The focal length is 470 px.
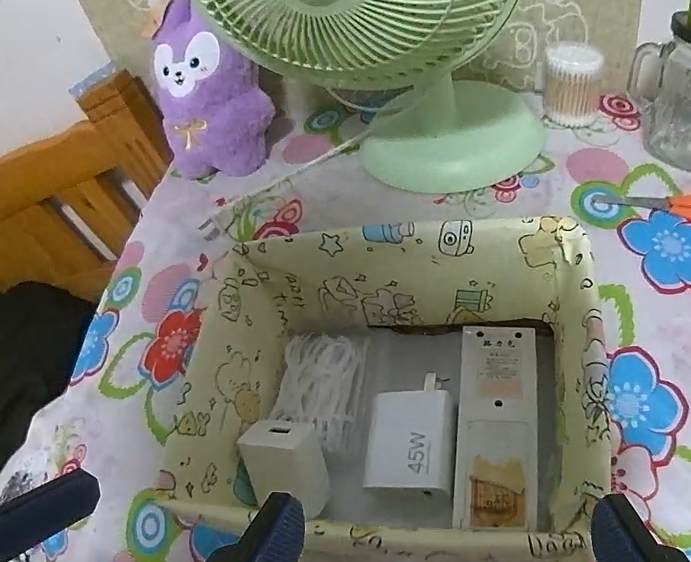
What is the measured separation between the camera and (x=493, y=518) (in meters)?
0.203

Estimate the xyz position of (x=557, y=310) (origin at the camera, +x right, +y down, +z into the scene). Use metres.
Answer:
(0.116, 0.014, 0.239)

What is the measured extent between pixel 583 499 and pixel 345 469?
152 mm

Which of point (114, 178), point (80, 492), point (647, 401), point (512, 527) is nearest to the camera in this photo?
point (80, 492)

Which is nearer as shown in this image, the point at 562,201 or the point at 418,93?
the point at 562,201

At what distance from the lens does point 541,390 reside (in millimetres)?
244

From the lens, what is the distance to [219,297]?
0.844 ft

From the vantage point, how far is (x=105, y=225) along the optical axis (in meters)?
0.724

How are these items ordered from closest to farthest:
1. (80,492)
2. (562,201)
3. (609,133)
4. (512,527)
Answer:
(80,492) < (512,527) < (562,201) < (609,133)

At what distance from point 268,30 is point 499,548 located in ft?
1.036

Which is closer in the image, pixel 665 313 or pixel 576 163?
pixel 665 313

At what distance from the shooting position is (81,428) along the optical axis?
370mm

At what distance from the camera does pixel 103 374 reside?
40.0 cm

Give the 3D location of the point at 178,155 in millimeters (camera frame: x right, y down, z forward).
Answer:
(-195, -149, 506)

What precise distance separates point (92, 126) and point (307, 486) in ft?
1.829

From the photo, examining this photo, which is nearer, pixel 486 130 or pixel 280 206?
pixel 486 130

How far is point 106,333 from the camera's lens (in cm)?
43.1

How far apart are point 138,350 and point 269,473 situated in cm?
22.8

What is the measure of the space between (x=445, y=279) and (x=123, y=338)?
12.55 inches

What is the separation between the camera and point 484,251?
0.235 meters

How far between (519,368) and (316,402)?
122mm

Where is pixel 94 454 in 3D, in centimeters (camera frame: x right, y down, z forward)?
(-22.7, 13.3, 35.0)

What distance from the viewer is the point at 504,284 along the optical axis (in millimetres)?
250
